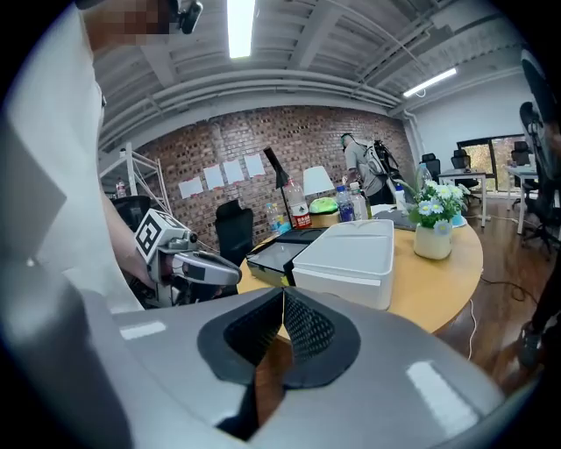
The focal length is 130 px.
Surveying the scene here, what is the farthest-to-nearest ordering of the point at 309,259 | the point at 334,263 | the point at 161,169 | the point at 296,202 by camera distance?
the point at 161,169 > the point at 296,202 > the point at 309,259 > the point at 334,263

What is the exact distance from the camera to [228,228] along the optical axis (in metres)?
1.381

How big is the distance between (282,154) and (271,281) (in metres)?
1.818

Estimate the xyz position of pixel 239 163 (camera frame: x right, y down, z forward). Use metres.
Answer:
(-0.551, -0.796, 1.632)

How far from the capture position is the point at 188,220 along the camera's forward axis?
1.540 m

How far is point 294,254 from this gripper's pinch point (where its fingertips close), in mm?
275

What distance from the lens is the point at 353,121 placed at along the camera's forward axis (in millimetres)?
2040

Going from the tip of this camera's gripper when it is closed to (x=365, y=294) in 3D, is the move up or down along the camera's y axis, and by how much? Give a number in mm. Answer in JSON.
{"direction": "down", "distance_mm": 61}

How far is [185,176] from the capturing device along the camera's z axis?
147.5cm

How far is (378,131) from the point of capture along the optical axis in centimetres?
222.8

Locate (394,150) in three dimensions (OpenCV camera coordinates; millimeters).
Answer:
(2743, -1781, 2405)

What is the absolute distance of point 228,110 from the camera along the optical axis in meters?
1.491

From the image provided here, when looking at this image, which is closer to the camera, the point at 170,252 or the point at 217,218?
the point at 170,252

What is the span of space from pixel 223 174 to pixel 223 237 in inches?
32.74

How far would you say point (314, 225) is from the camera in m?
0.704

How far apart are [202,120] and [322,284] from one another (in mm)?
2313

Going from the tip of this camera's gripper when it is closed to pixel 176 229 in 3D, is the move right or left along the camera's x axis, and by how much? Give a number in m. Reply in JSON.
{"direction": "left", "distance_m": 0.170}

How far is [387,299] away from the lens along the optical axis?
16.8 cm

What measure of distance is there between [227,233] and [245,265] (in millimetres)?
937

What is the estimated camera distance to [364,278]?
0.595 feet

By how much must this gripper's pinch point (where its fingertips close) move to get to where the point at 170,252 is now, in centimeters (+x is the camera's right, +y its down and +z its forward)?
(-15.5, -1.1, 5.3)

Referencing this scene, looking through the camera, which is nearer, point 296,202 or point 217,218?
point 296,202

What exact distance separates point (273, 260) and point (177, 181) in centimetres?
185.3

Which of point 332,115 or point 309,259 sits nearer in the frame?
point 309,259

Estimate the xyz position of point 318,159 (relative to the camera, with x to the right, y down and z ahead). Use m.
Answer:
(0.586, -1.010, 1.922)

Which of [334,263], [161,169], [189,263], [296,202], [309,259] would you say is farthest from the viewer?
[161,169]

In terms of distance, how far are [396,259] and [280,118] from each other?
2227mm
